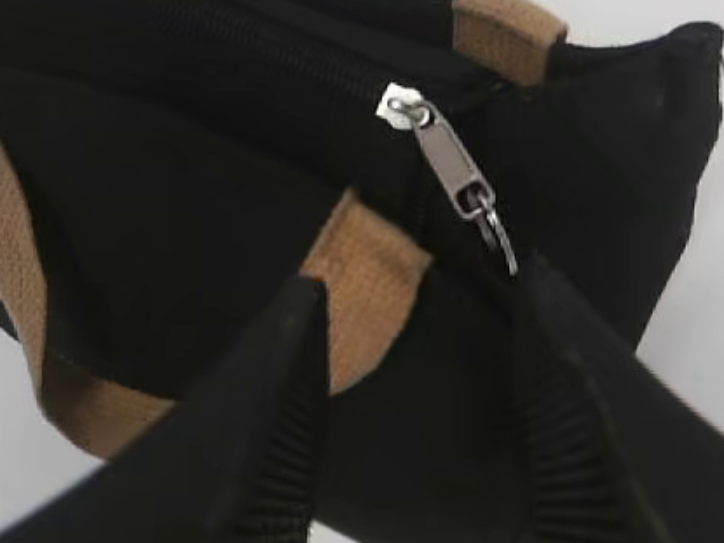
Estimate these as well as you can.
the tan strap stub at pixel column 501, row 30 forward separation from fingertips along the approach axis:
6.9 centimetres.
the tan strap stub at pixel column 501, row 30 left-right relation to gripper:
Right.
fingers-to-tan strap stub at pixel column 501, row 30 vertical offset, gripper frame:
2.6 centimetres up.
